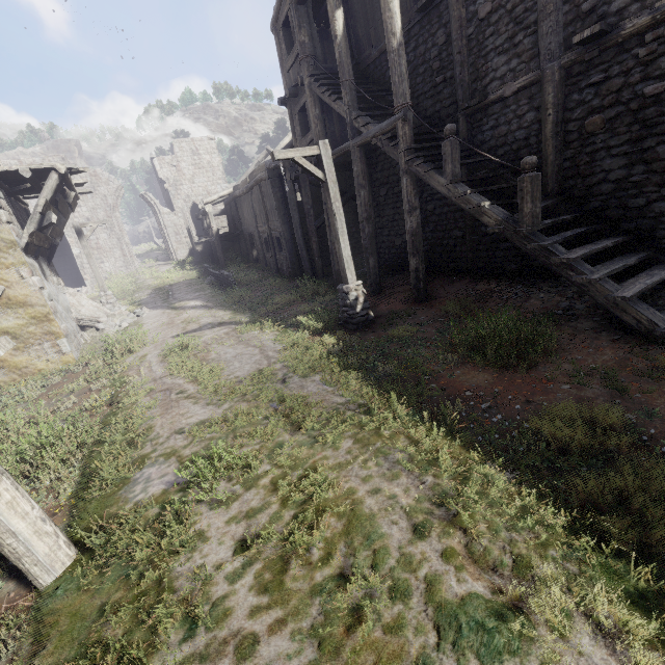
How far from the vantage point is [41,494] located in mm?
5574

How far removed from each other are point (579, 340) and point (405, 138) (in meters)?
6.48

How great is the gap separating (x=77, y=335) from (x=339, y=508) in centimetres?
1450

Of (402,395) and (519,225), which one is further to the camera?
(519,225)

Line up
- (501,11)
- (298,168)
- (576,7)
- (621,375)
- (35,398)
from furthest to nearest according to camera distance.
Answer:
(298,168) > (35,398) > (501,11) > (576,7) > (621,375)

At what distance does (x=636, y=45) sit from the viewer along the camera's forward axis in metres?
6.16

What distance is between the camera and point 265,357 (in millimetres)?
8305

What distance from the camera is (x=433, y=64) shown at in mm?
9812

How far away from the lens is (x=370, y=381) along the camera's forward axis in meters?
6.18

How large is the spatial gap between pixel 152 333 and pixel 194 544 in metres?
10.9

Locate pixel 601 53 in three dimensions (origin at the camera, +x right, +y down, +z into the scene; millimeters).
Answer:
(5339, -5546, 6609)

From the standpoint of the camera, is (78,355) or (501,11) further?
(78,355)

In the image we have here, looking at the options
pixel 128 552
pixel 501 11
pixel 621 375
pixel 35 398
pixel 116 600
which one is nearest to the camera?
pixel 116 600

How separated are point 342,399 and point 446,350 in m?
2.58

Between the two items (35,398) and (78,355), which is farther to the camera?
(78,355)

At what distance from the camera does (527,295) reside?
8.38m

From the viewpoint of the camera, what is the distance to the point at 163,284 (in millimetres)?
23594

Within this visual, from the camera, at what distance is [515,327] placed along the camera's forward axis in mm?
6352

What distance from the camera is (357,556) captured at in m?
3.15

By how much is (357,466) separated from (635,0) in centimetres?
944

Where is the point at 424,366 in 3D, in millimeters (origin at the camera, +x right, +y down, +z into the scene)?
(1725, 634, 6238)

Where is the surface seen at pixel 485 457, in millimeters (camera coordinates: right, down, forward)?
(1851, 1512, 4016)

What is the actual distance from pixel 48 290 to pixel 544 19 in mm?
15872
